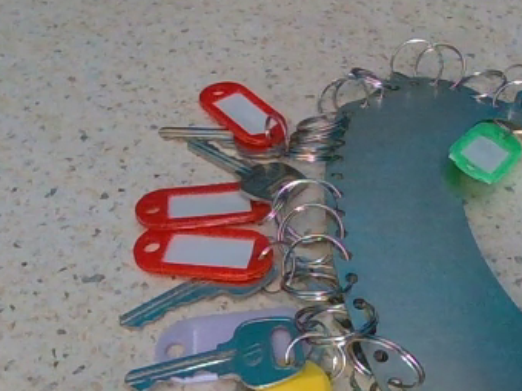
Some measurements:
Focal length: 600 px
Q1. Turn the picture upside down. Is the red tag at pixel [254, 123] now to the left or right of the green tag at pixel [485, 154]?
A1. Right.

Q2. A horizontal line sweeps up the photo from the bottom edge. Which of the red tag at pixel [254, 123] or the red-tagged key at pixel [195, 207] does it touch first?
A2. The red-tagged key.

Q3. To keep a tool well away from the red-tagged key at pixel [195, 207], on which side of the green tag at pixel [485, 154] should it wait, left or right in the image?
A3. Right.

